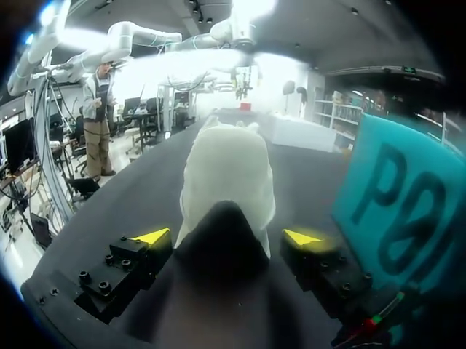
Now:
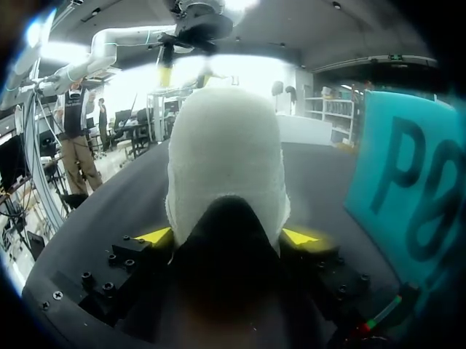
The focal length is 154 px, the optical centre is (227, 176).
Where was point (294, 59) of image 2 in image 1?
[308, 60]
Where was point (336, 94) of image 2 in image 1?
[346, 100]
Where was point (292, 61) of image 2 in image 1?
[306, 62]
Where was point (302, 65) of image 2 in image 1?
[315, 67]
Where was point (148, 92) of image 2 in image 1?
[159, 83]
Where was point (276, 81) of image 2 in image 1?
[288, 81]
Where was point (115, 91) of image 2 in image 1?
[126, 79]
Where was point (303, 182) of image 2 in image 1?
[298, 187]
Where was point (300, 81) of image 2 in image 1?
[312, 83]
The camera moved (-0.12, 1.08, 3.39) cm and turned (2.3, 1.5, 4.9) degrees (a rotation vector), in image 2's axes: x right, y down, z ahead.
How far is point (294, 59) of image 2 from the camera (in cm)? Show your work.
In image 1: (308, 60)
Lens distortion: too large to triangulate
Estimated depth ≈ 370.9 cm
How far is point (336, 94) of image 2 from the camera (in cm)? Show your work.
In image 1: (346, 100)
Lens distortion: too large to triangulate
Estimated depth ≈ 296.5 cm
